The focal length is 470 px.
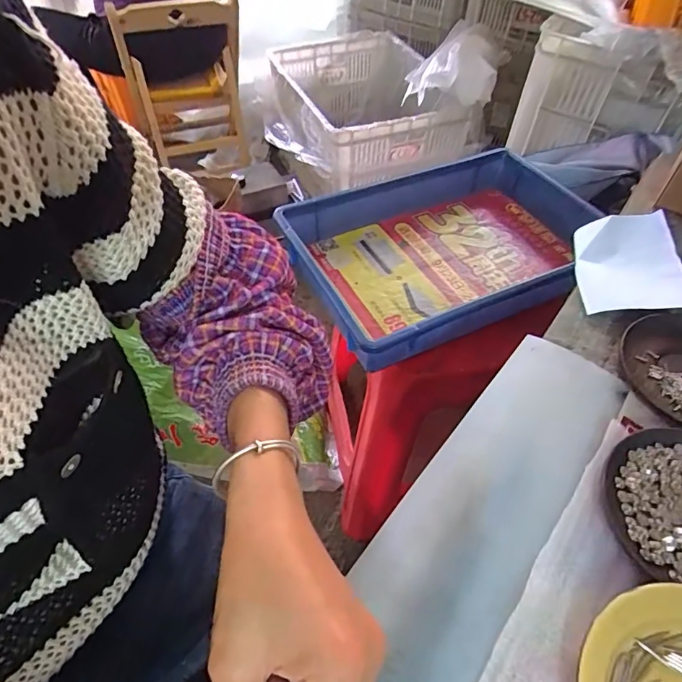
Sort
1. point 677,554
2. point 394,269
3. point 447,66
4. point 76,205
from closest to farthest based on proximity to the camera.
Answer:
point 76,205 → point 677,554 → point 394,269 → point 447,66

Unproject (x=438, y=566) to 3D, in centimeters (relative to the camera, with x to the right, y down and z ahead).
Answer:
(6.1, 14.1, 29.2)

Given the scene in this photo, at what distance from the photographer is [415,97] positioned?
58.39 inches

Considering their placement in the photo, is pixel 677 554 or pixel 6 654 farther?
pixel 677 554

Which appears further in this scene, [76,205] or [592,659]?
[592,659]

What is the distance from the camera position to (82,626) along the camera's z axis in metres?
0.292

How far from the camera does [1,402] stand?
0.650ft

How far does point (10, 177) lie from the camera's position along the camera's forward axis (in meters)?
0.174

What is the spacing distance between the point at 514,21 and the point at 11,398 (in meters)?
2.010

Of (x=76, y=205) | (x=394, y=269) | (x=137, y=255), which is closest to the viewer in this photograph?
(x=76, y=205)

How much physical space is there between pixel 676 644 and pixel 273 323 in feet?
0.993

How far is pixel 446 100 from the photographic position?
143.1 cm

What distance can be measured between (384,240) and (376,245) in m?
0.018

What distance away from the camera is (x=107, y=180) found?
21.4cm

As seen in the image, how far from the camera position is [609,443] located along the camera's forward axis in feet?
1.120

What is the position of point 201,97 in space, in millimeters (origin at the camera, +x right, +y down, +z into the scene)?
(-444, -772, 1492)

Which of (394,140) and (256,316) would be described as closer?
(256,316)

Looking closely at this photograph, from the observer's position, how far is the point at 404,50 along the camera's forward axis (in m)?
1.638

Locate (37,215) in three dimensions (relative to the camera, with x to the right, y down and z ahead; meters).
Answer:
(-0.121, -0.050, 0.188)

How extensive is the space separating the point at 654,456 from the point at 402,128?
1198 millimetres

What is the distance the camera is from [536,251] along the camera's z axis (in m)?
0.732

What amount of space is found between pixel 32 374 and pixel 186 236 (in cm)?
11.5

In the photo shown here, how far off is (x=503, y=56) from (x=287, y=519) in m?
1.834
